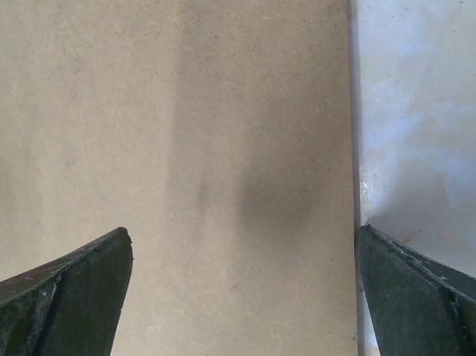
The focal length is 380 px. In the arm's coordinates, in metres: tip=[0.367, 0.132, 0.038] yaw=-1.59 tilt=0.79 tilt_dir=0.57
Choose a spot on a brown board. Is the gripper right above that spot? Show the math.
Brown board: pixel (130, 95)
Spot straight below the gripper: (271, 218)
Error right in the picture ≈ -0.081 m
Error up in the picture ≈ 0.052 m
Picture right, in the arm's axes = (cos(yaw), sin(yaw)) = (cos(-1.59), sin(-1.59)) = (-0.019, -1.000)
Picture up, in the arm's axes = (-sin(yaw), cos(yaw)) = (1.000, -0.019)
Move = error right · picture right + error up · picture up = -0.081 · (-0.019, -1.000) + 0.052 · (1.000, -0.019) = (0.054, 0.080) m
Target = tip + move = (0.367, 0.132) + (0.054, 0.080) = (0.421, 0.212) m
Length of the move = √(0.054² + 0.080²) = 0.097 m
Lined up (within 0.02 m)? 0.097 ≥ 0.02, so no
